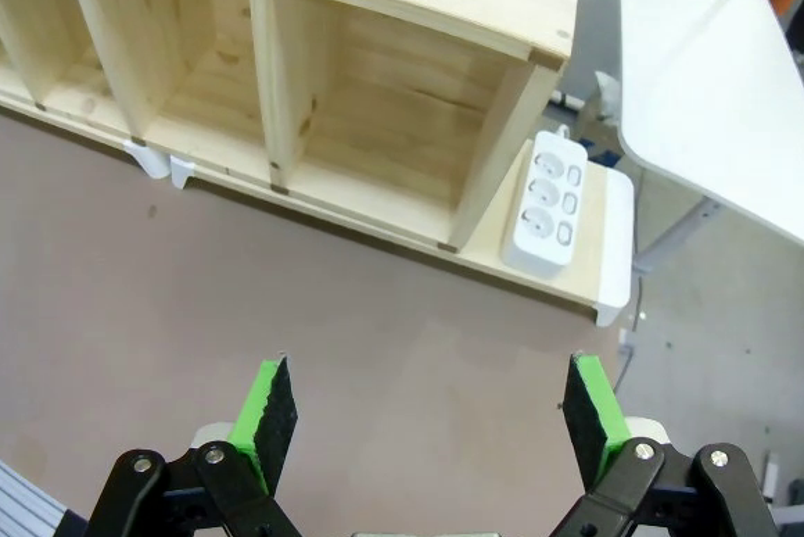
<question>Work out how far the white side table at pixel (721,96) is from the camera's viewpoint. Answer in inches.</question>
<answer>It's roughly 35.7 in from the lens.</answer>
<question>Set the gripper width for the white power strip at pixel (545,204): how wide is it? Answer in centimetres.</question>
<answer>roughly 6.8 cm</answer>
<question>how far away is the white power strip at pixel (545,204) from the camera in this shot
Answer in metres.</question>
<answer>It's roughly 0.541 m from the lens.</answer>
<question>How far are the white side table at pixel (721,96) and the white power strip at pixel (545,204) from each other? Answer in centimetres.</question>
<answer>Roughly 67.6 cm in a straight line.</answer>
